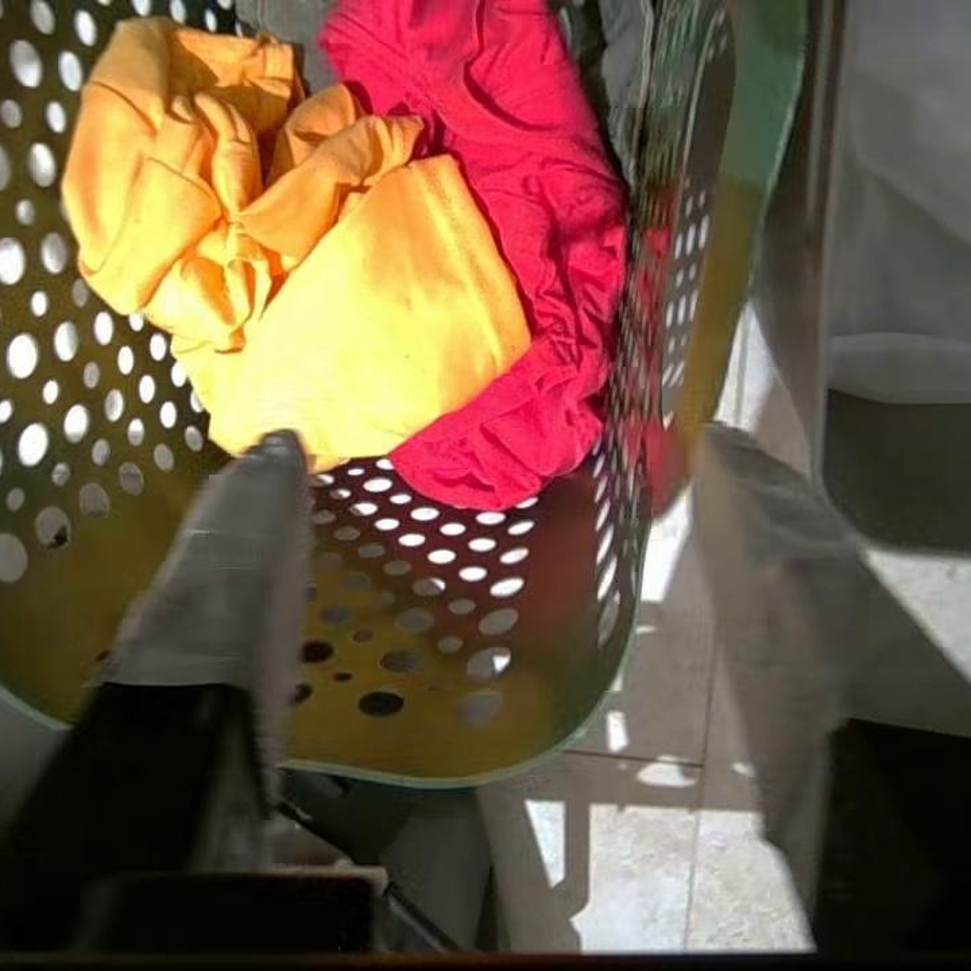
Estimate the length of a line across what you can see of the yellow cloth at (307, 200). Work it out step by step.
True size ≈ 15.8 cm
Endpoints: (154, 324), (412, 117)
Size in the image = √((412 - 154)² + (324 - 117)²) = 331 px
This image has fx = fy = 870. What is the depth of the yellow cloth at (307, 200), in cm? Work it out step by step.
Distance = focal length × true size / size in the image = 870 × 15.8 / 331 = 41.5 cm
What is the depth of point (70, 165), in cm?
39.5
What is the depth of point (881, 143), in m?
0.42
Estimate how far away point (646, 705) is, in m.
0.61
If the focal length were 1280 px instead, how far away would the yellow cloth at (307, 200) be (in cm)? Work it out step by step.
Distance = focal length × true size / size in the image = 1280 × 15.8 / 331 = 61.1 cm
